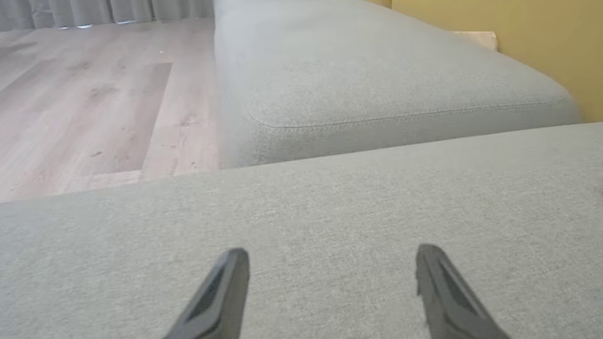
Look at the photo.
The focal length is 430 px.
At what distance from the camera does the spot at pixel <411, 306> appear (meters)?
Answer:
0.212 m, roughly.
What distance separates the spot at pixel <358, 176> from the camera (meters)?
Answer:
Roughly 0.355 m.
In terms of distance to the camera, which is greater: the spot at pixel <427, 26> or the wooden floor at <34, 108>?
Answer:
The wooden floor at <34, 108> is the more distant one.
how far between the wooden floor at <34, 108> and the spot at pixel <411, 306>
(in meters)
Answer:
My estimate is 1.919 m.
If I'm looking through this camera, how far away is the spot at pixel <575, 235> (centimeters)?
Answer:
Close to 25.5 cm.
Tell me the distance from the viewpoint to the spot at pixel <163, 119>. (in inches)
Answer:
Looks like 62.4 in.
